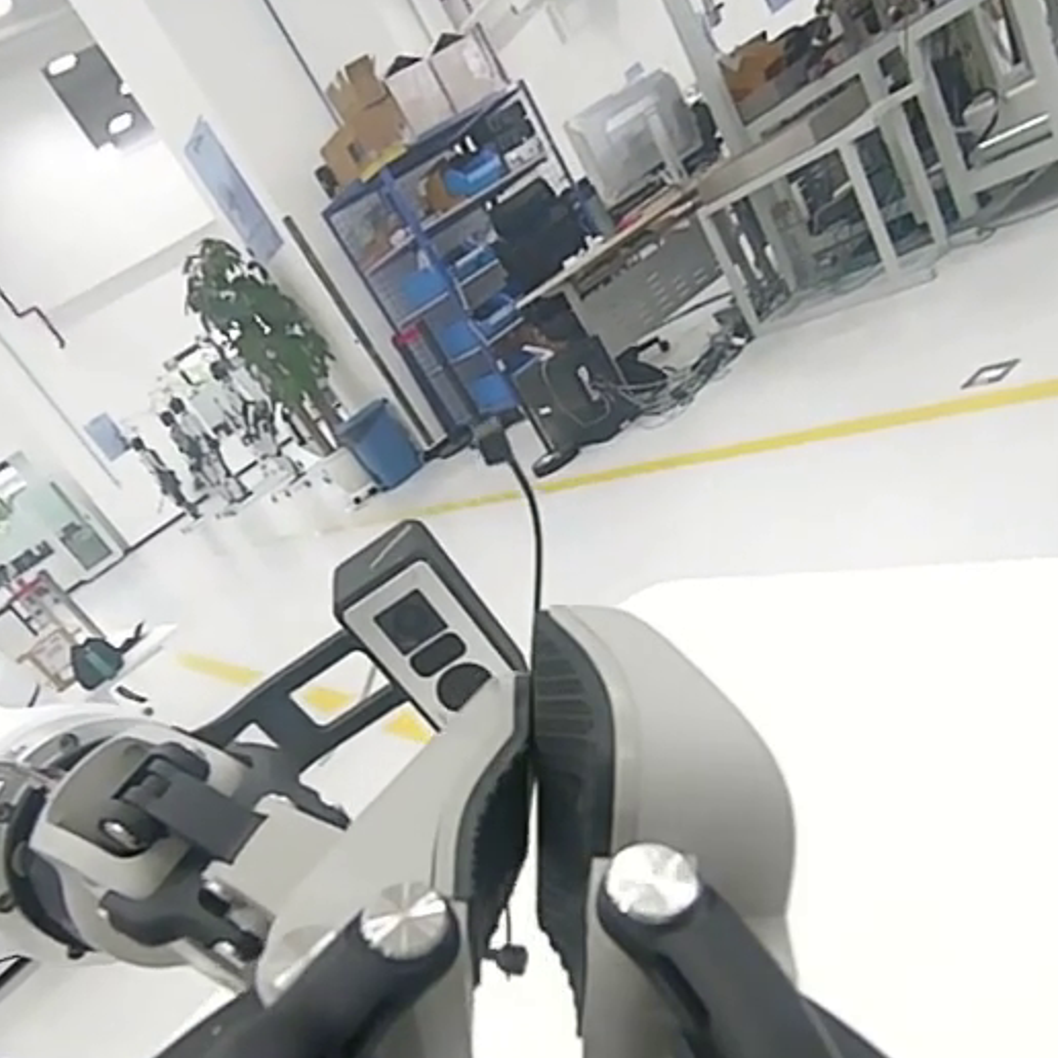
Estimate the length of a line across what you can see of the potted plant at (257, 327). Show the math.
Real span ≈ 123.5 cm
Edge pixels: (188, 258), (337, 407)
Span in pixels = sqrt((337 - 188)^2 + (407 - 258)^2) = 211 px
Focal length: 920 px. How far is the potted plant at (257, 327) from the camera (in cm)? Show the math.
Distance from the camera = focal length * real span / span in pixels = 920 * 123.5 / 211 = 538.5 cm
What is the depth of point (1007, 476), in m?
2.069
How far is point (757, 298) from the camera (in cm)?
416.1
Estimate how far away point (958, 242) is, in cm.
358.7
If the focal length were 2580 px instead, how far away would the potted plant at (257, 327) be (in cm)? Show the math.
Distance from the camera = focal length * real span / span in pixels = 2580 * 123.5 / 211 = 1510.1 cm
